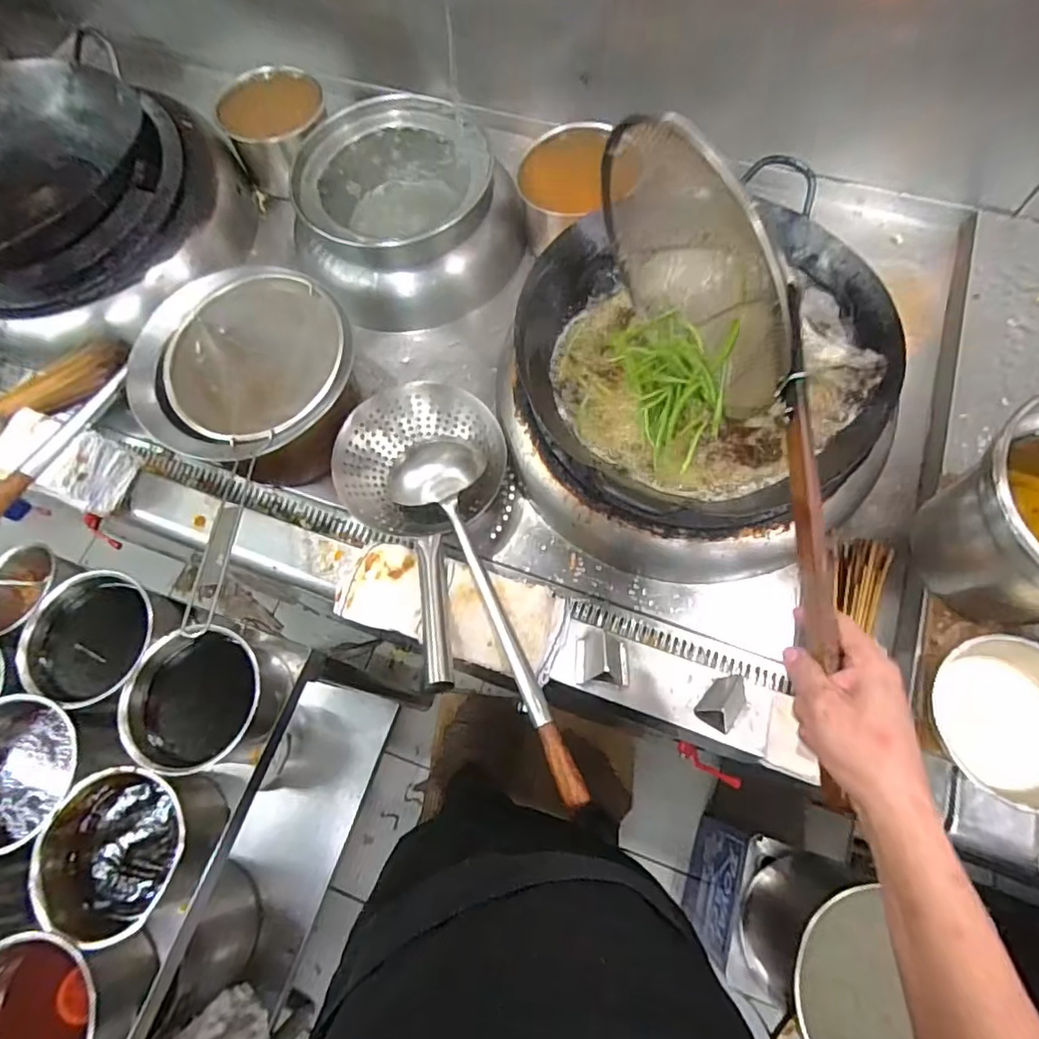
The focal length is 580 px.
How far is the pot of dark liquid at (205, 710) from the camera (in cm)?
66.1
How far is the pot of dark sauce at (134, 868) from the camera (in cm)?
63.2
